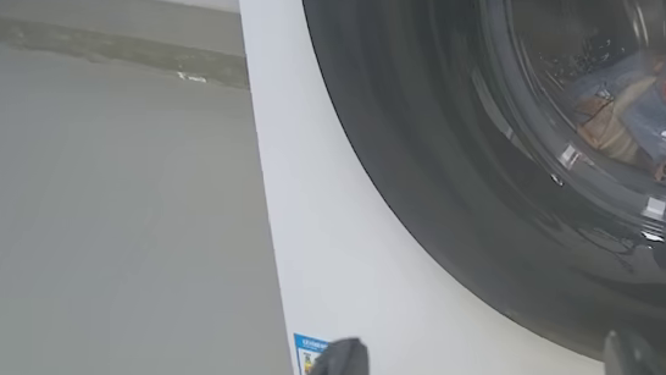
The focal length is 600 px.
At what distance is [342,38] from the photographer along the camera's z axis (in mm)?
348

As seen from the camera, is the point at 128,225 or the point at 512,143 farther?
the point at 128,225

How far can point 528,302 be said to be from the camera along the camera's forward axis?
0.37 m

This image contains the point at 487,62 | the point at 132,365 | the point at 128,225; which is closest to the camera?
the point at 487,62

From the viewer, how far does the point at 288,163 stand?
0.45 metres

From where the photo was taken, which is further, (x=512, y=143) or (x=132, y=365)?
(x=132, y=365)

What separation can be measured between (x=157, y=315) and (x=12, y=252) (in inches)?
9.01

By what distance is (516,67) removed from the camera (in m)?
0.37

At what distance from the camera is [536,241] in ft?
1.19

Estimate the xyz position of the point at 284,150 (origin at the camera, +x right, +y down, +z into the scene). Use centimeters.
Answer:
(-3.0, -2.4, 44.4)

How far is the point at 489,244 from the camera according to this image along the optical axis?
372 mm

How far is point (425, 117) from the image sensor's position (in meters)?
0.36

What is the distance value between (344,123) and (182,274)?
1.601ft

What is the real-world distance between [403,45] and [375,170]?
8.0 cm

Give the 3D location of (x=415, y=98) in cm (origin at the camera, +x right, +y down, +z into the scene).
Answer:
(4.9, -5.3, 36.1)

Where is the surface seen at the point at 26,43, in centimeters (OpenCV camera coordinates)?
(-54.5, -25.9, 129.7)

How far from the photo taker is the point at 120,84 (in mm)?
1184

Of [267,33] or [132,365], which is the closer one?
[267,33]

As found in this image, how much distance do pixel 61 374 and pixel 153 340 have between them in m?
0.09

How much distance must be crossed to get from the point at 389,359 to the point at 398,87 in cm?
25.1

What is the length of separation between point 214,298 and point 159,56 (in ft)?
1.90

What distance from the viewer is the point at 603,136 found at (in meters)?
0.41

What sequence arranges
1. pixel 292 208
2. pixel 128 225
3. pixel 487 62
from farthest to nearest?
pixel 128 225 > pixel 292 208 > pixel 487 62
